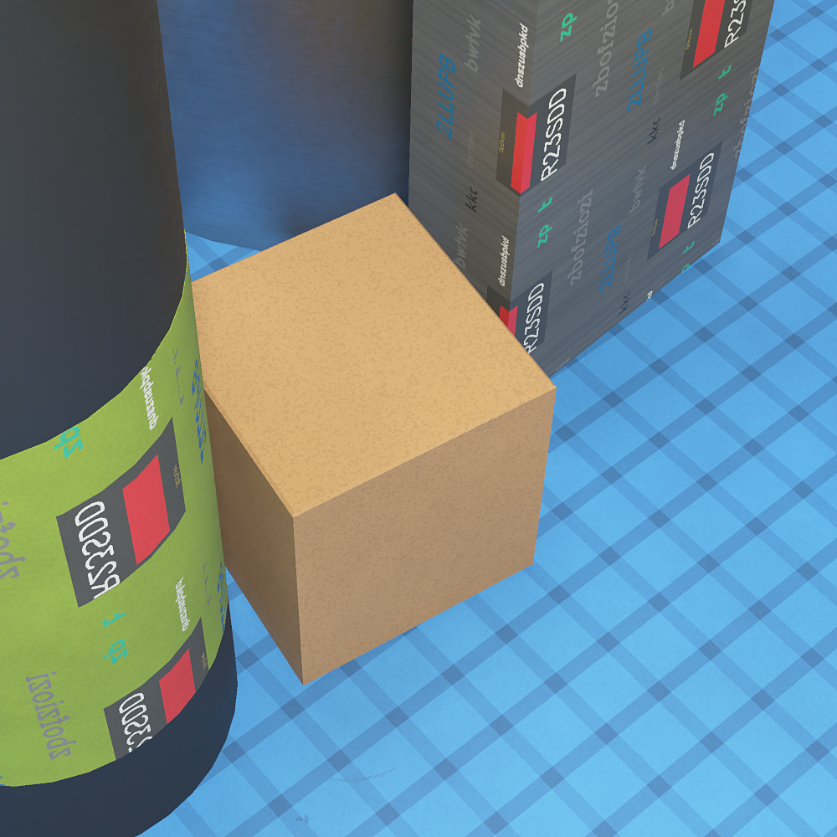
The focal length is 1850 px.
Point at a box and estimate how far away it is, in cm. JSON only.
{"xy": [366, 433], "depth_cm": 40.3}
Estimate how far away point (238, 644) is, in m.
0.457
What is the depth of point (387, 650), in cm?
45.7
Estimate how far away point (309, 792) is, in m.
0.434
